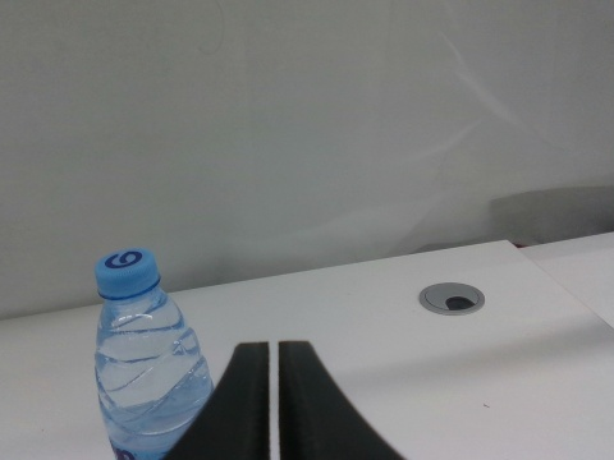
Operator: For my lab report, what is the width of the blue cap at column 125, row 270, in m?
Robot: Best guess: 0.030 metres.
